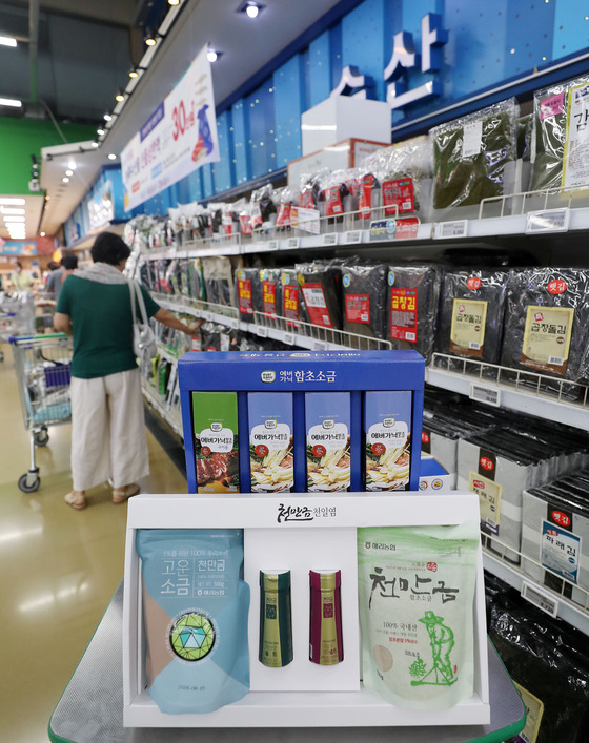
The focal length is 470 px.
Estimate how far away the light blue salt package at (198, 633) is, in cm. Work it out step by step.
Edge pixels: (189, 529), (204, 713)
Actual size ≈ 29.4 cm
Size in the image = √((204 − 189)² + (713 − 529)²) = 185 px
Distance from the camera = focal length × actual size ÷ size in the image = 470 × 29.4 ÷ 185 = 74.7 cm
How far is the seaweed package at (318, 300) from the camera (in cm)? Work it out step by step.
Edge pixels: (316, 263), (320, 327)
Actual size ≈ 27.1 cm
Size in the image = √((320 − 316)² + (327 − 263)²) = 64 px
Distance from the camera = focal length × actual size ÷ size in the image = 470 × 27.1 ÷ 64 = 199.0 cm
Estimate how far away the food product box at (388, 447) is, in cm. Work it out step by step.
Edge pixels: (388, 391), (388, 490)
Actual size ≈ 17.2 cm
Size in the image = 490 − 391 = 99 px
Distance from the camera = focal length × actual size ÷ size in the image = 470 × 17.2 ÷ 99 = 81.7 cm
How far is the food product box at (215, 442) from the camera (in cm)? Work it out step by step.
Edge pixels: (214, 391), (217, 493)
Actual size ≈ 17.9 cm
Size in the image = √((217 − 214)² + (493 − 391)²) = 102 px
Distance from the camera = focal length × actual size ÷ size in the image = 470 × 17.9 ÷ 102 = 82.5 cm
